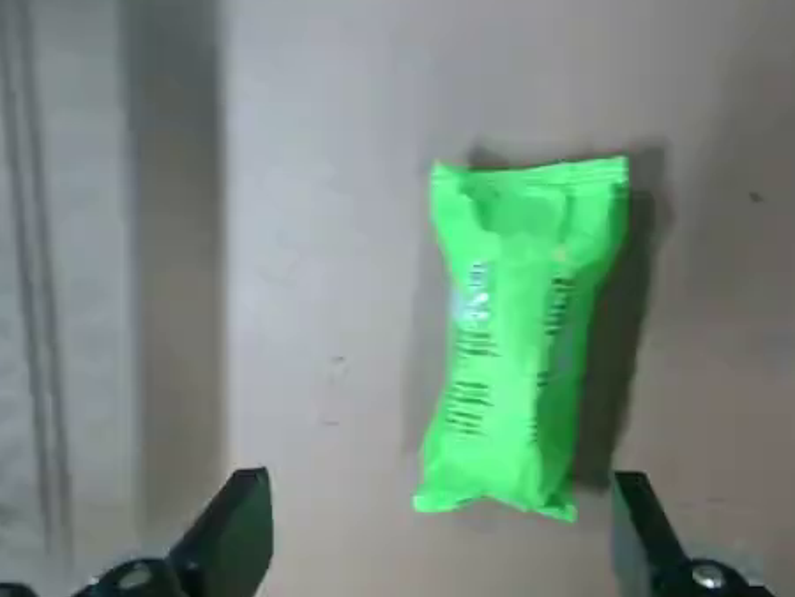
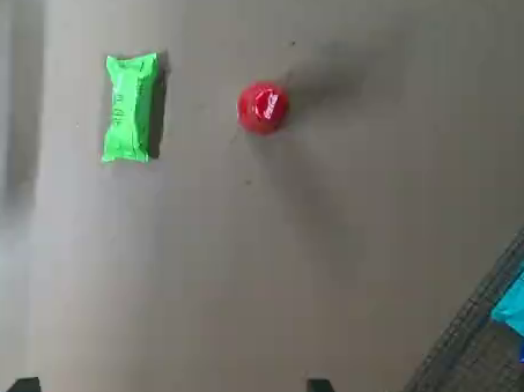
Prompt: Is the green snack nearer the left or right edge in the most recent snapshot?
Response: left

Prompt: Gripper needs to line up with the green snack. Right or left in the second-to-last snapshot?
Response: right

